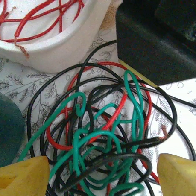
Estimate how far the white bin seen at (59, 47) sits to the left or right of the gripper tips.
Approximately 3 cm left.
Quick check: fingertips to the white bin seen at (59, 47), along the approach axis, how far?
6 cm from the fingertips.
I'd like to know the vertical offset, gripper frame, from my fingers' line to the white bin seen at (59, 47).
Roughly 5 cm up.
